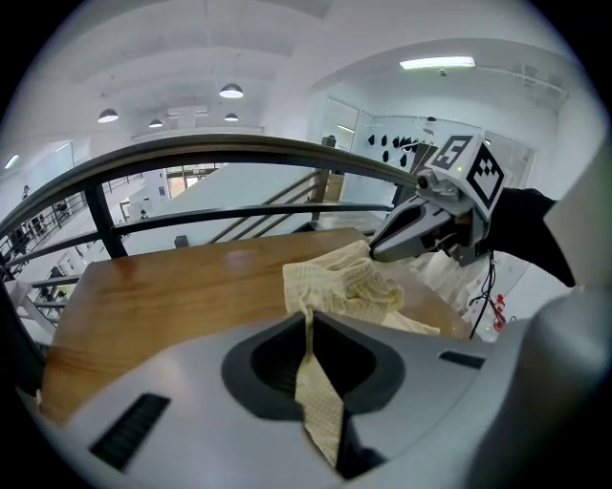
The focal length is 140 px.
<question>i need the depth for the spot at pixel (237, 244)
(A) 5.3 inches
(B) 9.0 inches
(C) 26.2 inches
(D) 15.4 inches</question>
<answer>D</answer>
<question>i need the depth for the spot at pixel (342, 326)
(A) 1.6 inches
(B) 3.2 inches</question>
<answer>B</answer>
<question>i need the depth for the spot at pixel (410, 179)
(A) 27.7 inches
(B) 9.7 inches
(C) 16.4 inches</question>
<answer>A</answer>
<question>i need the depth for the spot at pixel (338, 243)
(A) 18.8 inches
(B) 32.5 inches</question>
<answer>A</answer>
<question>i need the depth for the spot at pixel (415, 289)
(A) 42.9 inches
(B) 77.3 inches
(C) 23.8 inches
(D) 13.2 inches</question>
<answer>D</answer>
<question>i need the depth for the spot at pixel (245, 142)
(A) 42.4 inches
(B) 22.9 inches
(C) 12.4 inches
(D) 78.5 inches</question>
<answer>C</answer>
